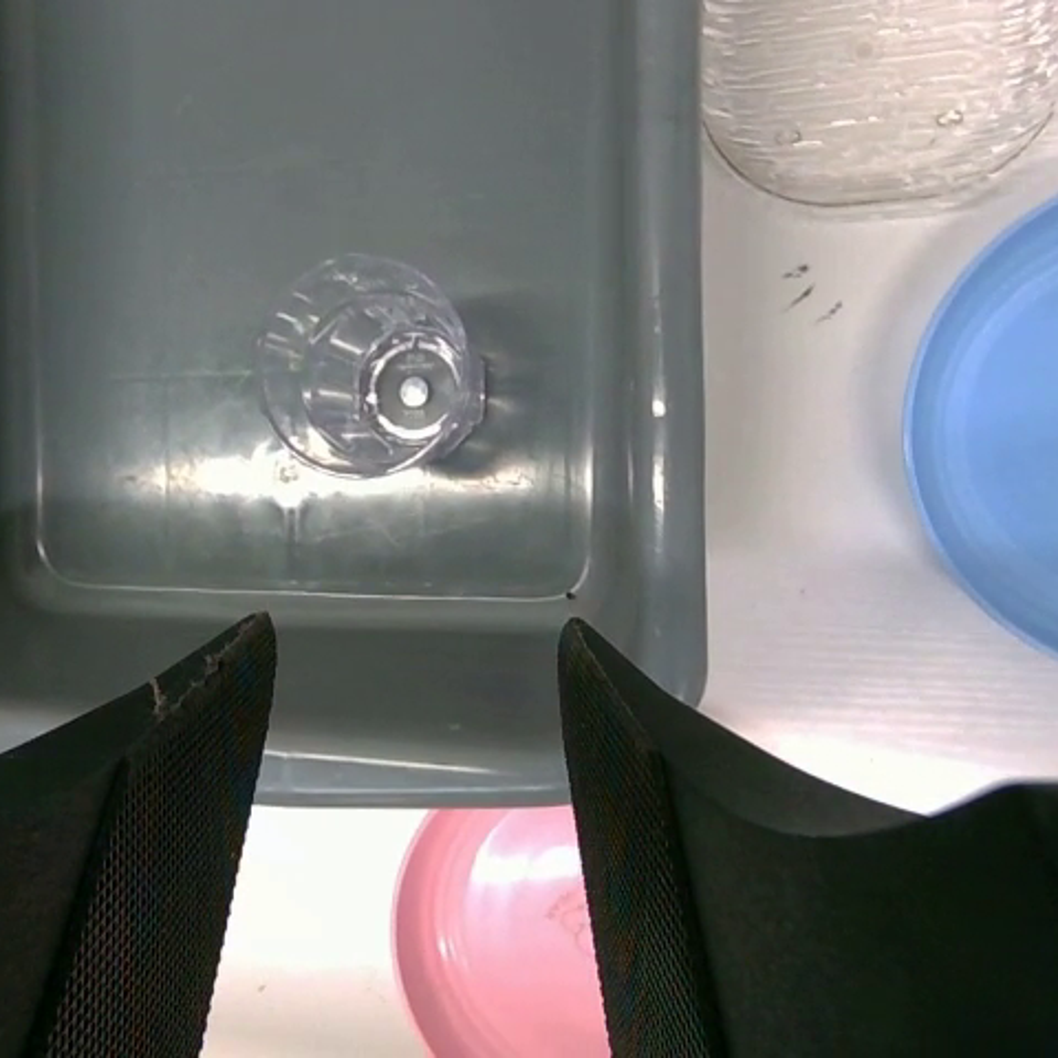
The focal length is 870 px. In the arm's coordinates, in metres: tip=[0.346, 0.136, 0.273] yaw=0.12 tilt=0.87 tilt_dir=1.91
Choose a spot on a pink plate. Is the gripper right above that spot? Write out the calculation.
Pink plate: at (494, 946)
Spot straight below the gripper: (574, 552)
Error right in the image: about -0.036 m
Error up in the image: about -0.188 m
Image right, in the arm's axes = (cos(yaw), sin(yaw)) = (cos(0.12), sin(0.12)) = (0.993, 0.120)
Image up, in the arm's axes = (-sin(yaw), cos(yaw)) = (-0.120, 0.993)
Move = error right * image right + error up * image up = -0.036 * (0.993, 0.120) + (-0.188) * (-0.120, 0.993) = (-0.013, -0.191) m
New position = tip + move = (0.346, 0.136) + (-0.013, -0.191) = (0.333, -0.055) m
Distance to move = sqrt((-0.013)^2 + (-0.191)^2) = 0.191 m
Lined up (within 0.02 m)? 0.191 >= 0.02, so no
